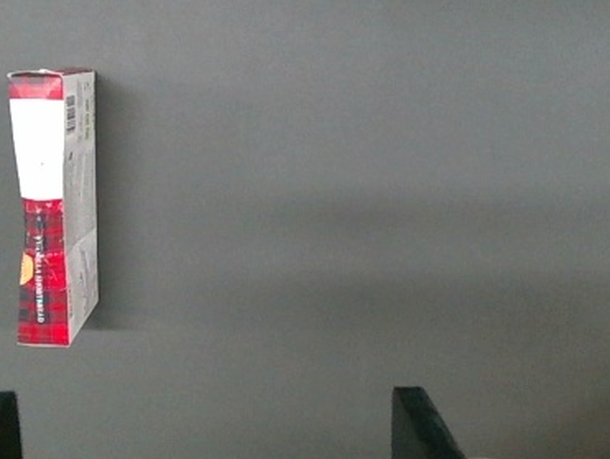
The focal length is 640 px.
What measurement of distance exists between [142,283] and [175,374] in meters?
0.090

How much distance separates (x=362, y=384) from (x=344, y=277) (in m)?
0.104

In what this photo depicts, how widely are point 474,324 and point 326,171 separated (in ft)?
0.639

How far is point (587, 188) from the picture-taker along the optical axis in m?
0.568

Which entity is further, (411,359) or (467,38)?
(411,359)

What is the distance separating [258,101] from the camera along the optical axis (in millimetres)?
521

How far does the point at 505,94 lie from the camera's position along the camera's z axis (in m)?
0.539

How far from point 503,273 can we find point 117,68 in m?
0.376

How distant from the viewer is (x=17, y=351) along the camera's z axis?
56.6 cm

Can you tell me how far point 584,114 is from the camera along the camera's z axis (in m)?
0.550

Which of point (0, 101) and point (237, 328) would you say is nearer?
point (0, 101)

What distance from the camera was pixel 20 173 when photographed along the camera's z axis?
42.3 centimetres

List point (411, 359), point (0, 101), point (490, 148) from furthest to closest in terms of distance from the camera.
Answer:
point (411, 359) → point (490, 148) → point (0, 101)

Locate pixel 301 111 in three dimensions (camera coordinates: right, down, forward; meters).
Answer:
(-0.003, -0.098, 0.526)

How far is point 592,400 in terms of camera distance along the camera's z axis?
2.041 feet

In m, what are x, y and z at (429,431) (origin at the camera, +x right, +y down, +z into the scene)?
(0.023, 0.037, 0.123)

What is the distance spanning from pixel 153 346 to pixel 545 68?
0.410m

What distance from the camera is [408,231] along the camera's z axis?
56.2 centimetres

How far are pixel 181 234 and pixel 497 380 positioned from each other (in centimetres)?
31.8

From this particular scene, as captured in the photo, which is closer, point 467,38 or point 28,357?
point 467,38

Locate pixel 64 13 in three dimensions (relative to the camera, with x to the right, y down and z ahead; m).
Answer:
(-0.192, -0.172, 0.484)

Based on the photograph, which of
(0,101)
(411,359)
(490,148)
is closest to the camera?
(0,101)

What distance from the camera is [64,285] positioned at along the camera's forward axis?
1.487 ft
